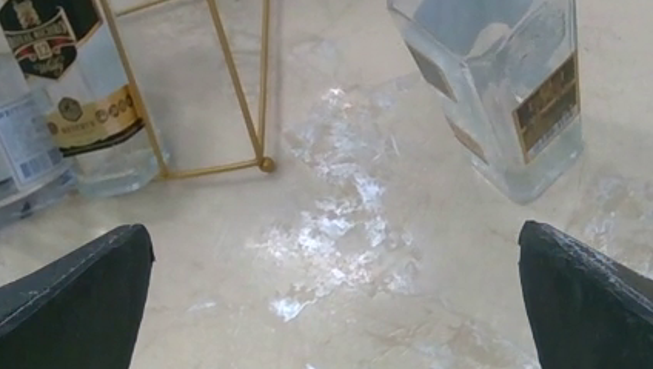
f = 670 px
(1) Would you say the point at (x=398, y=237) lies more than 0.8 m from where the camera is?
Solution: no
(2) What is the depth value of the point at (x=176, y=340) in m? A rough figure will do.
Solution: 0.50 m
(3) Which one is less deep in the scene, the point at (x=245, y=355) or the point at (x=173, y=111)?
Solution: the point at (x=245, y=355)
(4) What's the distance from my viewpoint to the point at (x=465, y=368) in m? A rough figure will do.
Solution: 0.41 m
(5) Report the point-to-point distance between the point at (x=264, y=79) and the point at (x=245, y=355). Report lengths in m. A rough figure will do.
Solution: 0.22 m
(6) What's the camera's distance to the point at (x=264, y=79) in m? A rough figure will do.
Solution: 0.56 m
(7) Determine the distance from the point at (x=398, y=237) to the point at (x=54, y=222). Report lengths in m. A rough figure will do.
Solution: 0.31 m
